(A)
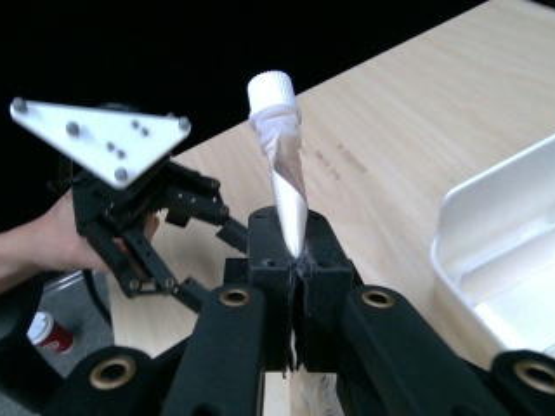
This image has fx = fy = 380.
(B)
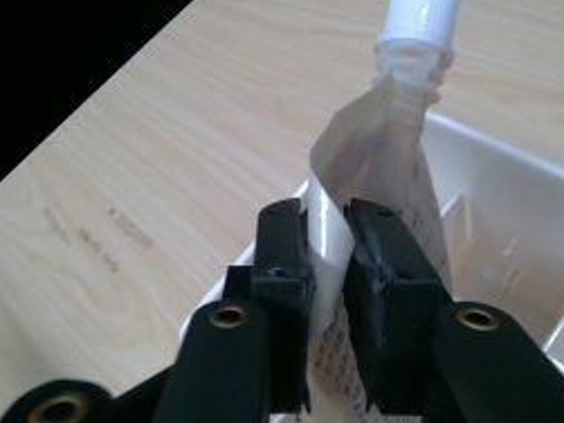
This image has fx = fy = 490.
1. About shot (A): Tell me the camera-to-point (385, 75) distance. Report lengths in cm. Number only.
47.7
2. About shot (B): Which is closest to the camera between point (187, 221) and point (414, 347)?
point (414, 347)
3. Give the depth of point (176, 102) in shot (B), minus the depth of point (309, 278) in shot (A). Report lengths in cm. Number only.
29.7
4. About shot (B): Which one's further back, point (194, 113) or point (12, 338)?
point (194, 113)
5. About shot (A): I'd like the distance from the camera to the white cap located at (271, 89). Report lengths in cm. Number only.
11.6
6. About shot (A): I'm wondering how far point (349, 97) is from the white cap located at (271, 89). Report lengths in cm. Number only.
37.5
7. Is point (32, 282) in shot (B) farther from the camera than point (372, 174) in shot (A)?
nope
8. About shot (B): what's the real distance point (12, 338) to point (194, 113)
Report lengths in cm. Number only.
19.4
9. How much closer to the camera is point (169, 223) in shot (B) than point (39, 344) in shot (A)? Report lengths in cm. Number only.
64.5
